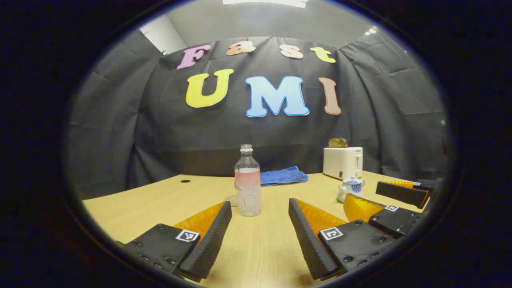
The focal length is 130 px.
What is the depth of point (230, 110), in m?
0.733
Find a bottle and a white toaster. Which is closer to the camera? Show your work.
Bottle: at (248, 181), depth ~ 28.8 cm
White toaster: at (342, 158), depth ~ 50.2 cm
Comparison: 28.8 < 50.2
Answer: bottle
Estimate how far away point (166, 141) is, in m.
0.725
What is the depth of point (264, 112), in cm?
72.8
